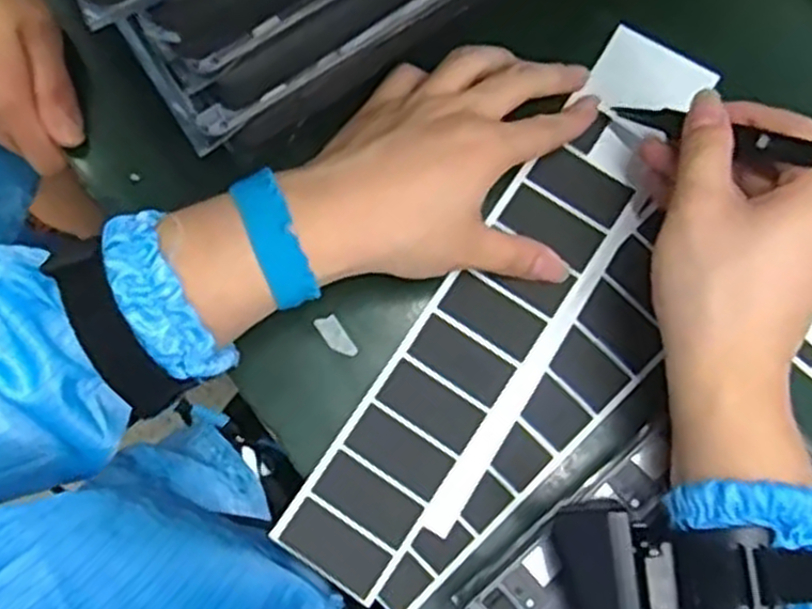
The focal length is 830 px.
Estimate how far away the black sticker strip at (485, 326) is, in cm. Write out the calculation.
Opposite edges: (718, 75), (358, 598)
Physical size ≈ 31.2 cm
Size in pixels = √((718 - 358)² + (598 - 75)²) = 635 px
Distance = focal length × physical size / size in pixels = 830 × 31.2 / 635 = 40.8 cm
